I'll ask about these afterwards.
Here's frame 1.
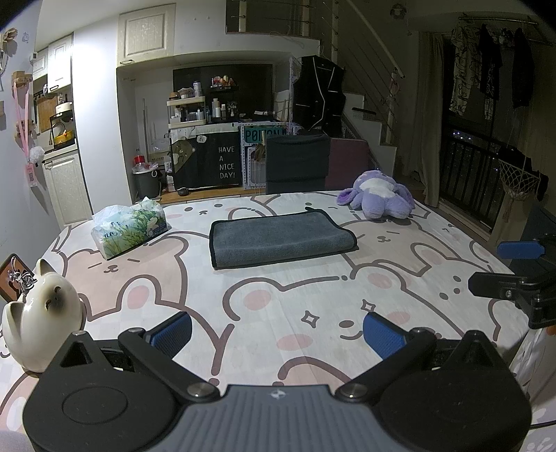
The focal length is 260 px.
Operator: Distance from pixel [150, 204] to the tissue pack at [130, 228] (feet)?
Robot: 0.3 ft
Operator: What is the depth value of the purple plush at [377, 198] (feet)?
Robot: 2.1 ft
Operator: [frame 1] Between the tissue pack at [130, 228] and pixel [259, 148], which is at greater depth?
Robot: pixel [259, 148]
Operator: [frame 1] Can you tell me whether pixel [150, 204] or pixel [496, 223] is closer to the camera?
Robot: pixel [150, 204]
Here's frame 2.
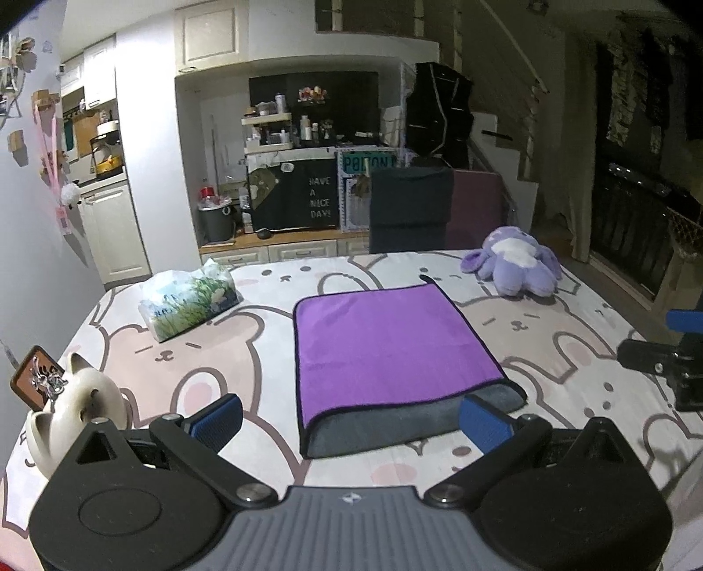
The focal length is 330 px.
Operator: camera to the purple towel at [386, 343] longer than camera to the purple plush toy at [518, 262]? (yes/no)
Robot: no
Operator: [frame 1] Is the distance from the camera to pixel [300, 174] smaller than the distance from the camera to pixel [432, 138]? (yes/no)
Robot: yes
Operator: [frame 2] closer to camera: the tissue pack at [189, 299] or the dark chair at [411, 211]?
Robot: the tissue pack
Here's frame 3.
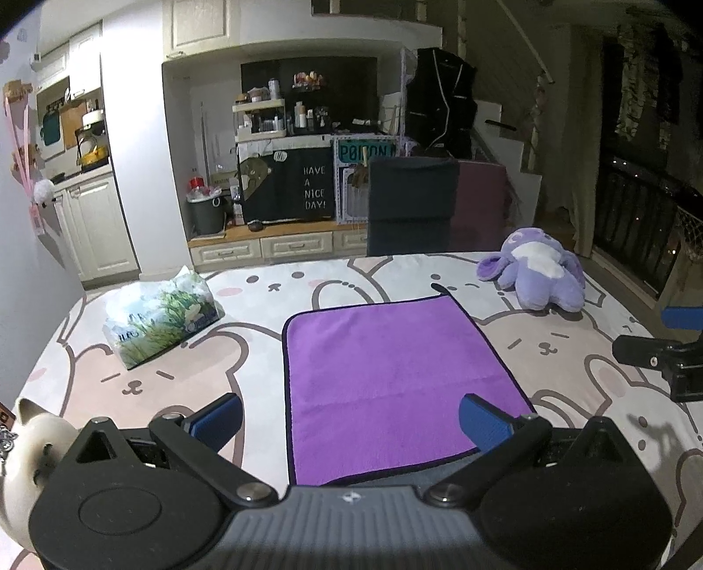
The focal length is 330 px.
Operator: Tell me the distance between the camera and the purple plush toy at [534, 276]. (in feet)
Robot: 1.7 ft
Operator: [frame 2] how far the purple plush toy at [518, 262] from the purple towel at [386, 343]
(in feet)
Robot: 1.1 ft
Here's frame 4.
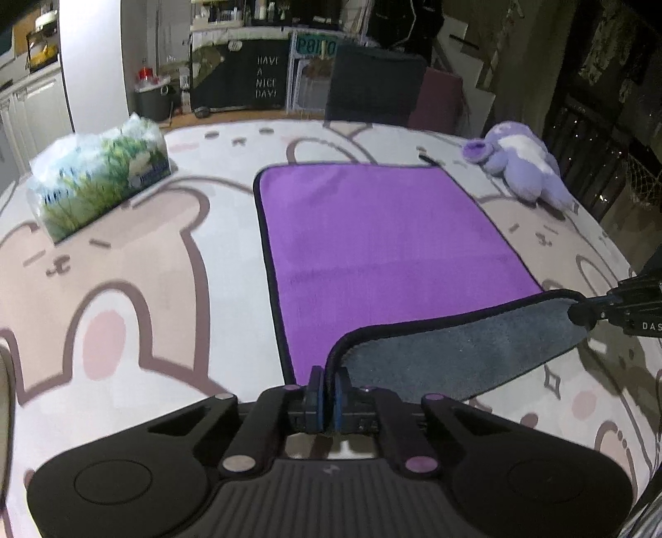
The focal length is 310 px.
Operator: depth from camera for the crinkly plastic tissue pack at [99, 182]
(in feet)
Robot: 0.8 ft
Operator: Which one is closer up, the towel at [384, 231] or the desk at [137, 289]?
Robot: the desk
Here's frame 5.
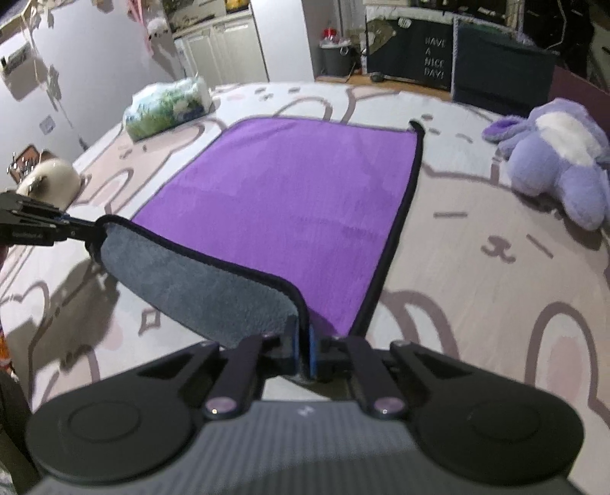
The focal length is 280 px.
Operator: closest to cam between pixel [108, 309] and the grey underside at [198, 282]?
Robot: the grey underside at [198, 282]
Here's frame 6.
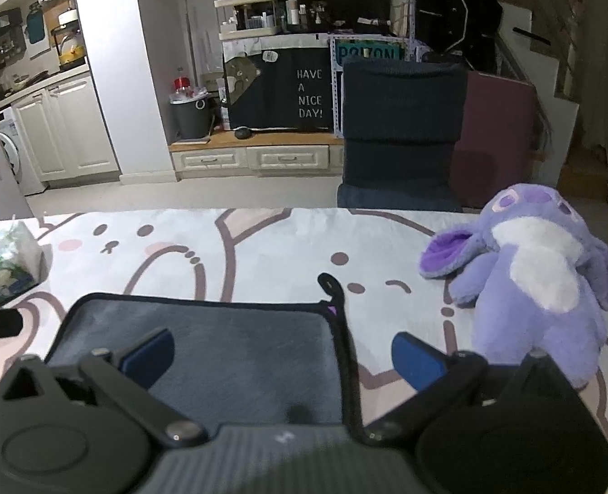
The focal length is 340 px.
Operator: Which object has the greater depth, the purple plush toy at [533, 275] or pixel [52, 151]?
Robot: pixel [52, 151]
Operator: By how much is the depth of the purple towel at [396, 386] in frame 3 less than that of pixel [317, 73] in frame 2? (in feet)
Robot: 4.9 ft
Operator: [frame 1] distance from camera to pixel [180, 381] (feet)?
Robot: 0.2 ft
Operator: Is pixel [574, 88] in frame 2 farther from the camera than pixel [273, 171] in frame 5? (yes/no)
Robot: yes
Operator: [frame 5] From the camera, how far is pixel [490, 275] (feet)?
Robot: 0.7 ft
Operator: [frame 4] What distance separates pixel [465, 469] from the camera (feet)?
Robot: 0.2 ft
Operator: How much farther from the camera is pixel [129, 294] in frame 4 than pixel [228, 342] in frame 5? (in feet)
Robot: 0.2 ft
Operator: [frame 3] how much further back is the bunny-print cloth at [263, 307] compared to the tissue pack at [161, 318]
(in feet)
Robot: 0.4 ft
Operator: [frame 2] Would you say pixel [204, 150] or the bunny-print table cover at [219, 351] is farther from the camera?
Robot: pixel [204, 150]
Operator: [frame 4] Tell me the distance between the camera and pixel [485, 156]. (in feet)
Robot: 1.5 ft
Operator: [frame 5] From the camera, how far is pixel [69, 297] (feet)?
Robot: 0.8 ft
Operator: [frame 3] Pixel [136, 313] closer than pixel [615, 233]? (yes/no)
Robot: yes
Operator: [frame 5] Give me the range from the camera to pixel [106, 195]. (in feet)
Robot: 1.2 ft
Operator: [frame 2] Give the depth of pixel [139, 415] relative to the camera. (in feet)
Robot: 1.3 ft
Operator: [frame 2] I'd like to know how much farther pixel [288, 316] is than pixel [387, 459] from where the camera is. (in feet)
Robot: 0.8 ft
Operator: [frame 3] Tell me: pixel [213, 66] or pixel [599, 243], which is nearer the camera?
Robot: pixel [213, 66]
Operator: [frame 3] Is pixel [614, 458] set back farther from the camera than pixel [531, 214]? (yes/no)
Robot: no
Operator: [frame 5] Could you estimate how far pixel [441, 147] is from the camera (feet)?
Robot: 1.0 ft
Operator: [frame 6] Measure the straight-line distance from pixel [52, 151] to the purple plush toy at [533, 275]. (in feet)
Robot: 9.4 ft
